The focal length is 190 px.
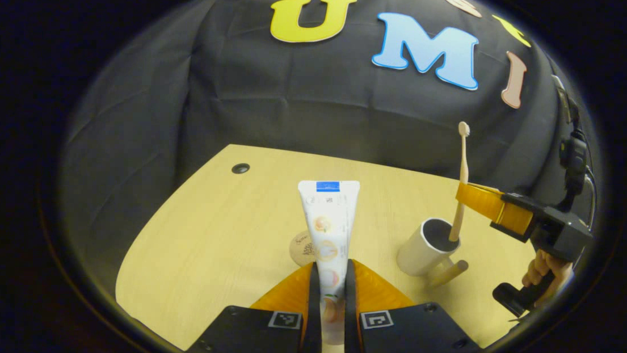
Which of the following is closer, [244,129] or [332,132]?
[332,132]

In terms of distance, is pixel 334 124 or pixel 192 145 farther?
pixel 192 145

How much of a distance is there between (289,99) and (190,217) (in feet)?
1.925

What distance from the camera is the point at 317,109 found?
0.664 m

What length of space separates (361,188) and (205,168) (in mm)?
528

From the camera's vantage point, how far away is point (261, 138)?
0.783 metres

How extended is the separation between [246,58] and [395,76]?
0.619m

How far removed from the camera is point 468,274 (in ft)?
0.781

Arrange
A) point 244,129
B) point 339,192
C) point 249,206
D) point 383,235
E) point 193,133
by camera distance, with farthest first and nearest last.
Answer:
point 193,133
point 244,129
point 249,206
point 383,235
point 339,192

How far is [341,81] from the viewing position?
58.7cm

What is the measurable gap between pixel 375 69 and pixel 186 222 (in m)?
0.794

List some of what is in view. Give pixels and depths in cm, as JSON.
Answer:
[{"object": "toothbrush", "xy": [464, 171], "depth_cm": 17.0}, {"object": "round coaster", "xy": [303, 248], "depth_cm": 32.9}, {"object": "toothpaste tube", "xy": [329, 231], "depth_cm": 9.6}, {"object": "white cup", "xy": [428, 253], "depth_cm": 22.5}]

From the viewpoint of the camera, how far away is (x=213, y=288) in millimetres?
231

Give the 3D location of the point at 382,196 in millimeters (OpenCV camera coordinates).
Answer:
(197, 65, 493)

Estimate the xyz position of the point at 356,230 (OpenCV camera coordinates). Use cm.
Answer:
(9.4, 13.7, 38.3)

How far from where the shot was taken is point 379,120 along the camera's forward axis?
0.622m

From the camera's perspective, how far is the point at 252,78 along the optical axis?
0.644 metres

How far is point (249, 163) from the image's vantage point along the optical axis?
602mm
